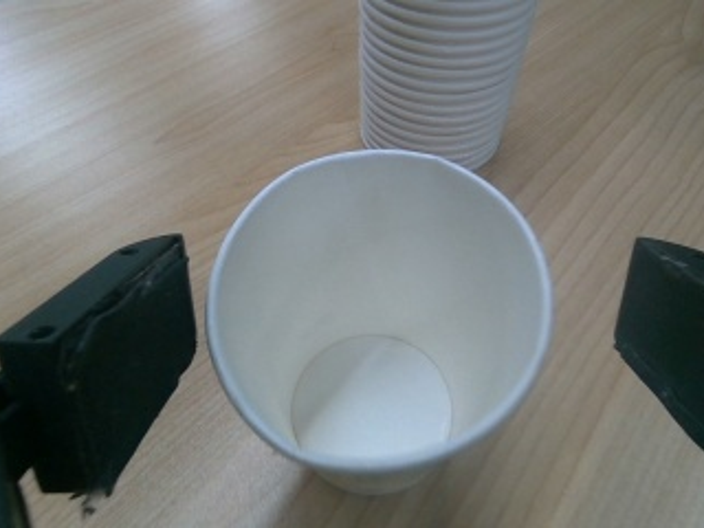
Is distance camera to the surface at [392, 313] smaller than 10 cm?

Nope

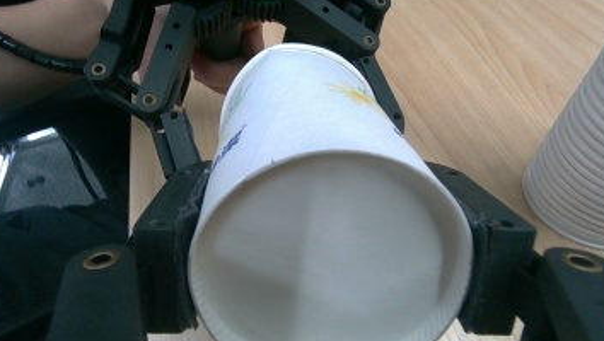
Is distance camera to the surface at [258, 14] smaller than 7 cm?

Nope

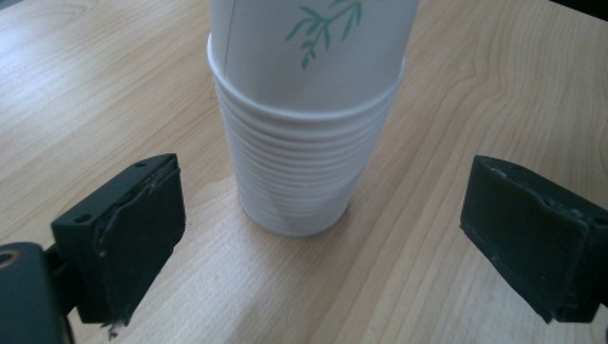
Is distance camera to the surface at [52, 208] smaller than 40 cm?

Yep

